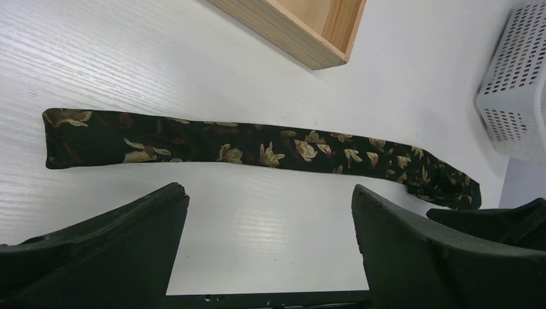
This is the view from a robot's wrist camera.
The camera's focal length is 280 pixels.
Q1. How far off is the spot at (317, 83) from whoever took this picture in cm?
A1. approx. 31.1 cm

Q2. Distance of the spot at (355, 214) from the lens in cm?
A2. approx. 14.1 cm

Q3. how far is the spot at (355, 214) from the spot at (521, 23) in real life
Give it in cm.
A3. approx. 67.8 cm

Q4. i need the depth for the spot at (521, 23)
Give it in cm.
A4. approx. 55.3 cm

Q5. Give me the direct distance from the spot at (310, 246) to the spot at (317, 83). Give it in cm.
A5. approx. 18.9 cm

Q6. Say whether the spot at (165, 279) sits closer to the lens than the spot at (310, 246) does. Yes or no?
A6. yes

